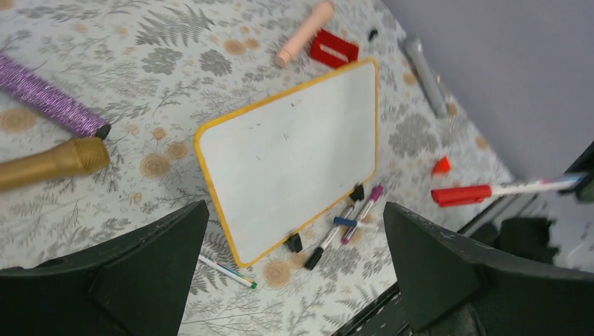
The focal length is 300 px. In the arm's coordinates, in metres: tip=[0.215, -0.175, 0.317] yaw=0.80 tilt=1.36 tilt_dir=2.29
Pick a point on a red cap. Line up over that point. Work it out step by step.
Red cap: pixel (464, 195)
Where the gripper would land: (217, 281)
Error right in the image ≈ 0.143 m
Error up in the image ≈ 0.035 m
Image right, in the arm's axes = (cos(yaw), sin(yaw)) = (cos(0.80), sin(0.80)) = (0.697, 0.717)
Image up, in the arm's axes = (-sin(yaw), cos(yaw)) = (-0.717, 0.697)
Move = error right × image right + error up × image up = 0.143 × (0.697, 0.717) + 0.035 × (-0.717, 0.697) = (0.075, 0.127) m
New position = tip + move = (0.215, -0.175) + (0.075, 0.127) = (0.290, -0.048) m
Length of the move = √(0.075² + 0.127²) = 0.147 m
Lined up before the move (within 0.02 m)? 0.147 ≥ 0.02, so no
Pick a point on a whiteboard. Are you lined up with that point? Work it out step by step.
Whiteboard: pixel (287, 150)
Where the gripper would land: (217, 281)
Error right in the image ≈ 0.056 m
Error up in the image ≈ 0.146 m
Image right, in the arm's axes = (cos(yaw), sin(yaw)) = (cos(0.80), sin(0.80)) = (0.697, 0.717)
Image up, in the arm's axes = (-sin(yaw), cos(yaw)) = (-0.717, 0.697)
Move = error right × image right + error up × image up = 0.056 × (0.697, 0.717) + 0.146 × (-0.717, 0.697) = (-0.066, 0.142) m
New position = tip + move = (0.215, -0.175) + (-0.066, 0.142) = (0.149, -0.033) m
Length of the move = √((-0.066)² + 0.142²) = 0.157 m
Lined up (within 0.02 m)? 0.157 ≥ 0.02, so no
